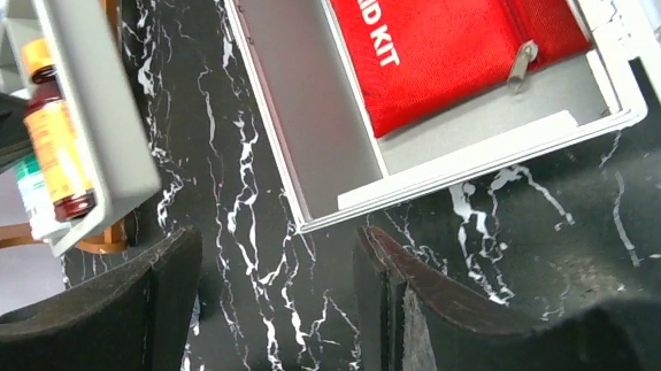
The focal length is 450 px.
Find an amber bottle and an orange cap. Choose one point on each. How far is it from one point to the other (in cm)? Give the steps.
Amber bottle: at (48, 122), depth ≈ 23.4 cm
Orange cap: at (36, 53), depth ≈ 24.3 cm
Difference in the image plane ≈ 4.1 cm
Depth difference = 24.3 - 23.4 = 0.9 cm
Distance = √(difference in the image plane² + depth difference²) = √(4.1² + 0.9²) = 4.2 cm
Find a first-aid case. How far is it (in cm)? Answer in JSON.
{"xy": [429, 47], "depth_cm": 28.4}
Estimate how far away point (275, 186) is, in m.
0.402
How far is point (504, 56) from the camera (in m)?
0.262
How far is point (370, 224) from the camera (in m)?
0.350
